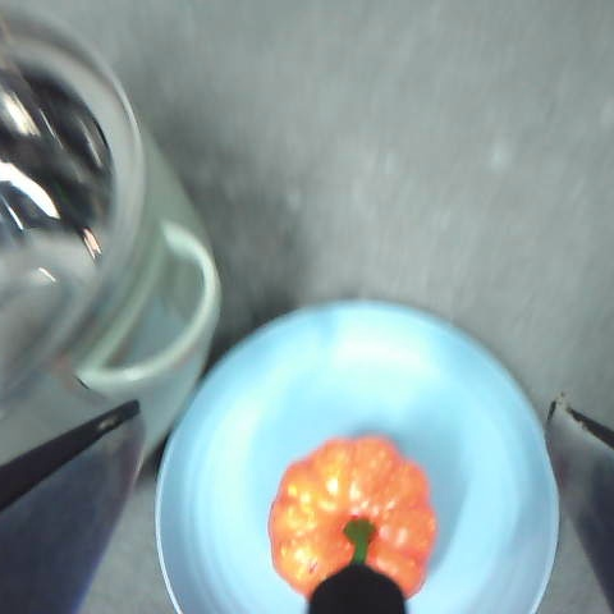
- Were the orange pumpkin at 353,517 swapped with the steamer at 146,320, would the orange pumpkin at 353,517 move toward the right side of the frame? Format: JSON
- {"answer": "no"}
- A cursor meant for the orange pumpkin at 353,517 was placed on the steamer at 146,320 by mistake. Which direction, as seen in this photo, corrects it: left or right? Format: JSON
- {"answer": "right"}
